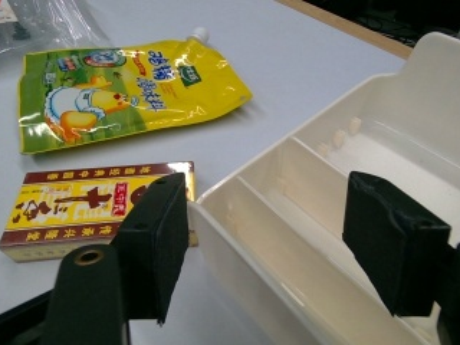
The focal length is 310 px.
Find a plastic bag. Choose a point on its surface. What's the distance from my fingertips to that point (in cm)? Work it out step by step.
Where the fingertips would meet: at (264, 196), depth ≈ 11.2 cm
Plastic bag: at (101, 94), depth ≈ 28.4 cm
Forward = object depth - fingertip depth = 28.4 - 11.2 = 17.2 cm
Right of the fingertips ≈ -13.5 cm
Down from the fingertips ≈ -8.1 cm
Total distance = √(forward² + right² + down²) = √(17.2² + (-13.5)² + (-8.1)²) = 23.3 cm
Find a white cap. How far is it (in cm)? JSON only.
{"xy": [200, 32], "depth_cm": 35.7}
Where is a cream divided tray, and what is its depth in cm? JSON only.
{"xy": [436, 127], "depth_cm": 25.8}
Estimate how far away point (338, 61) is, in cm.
37.2
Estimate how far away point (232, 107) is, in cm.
29.0
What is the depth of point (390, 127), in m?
0.29
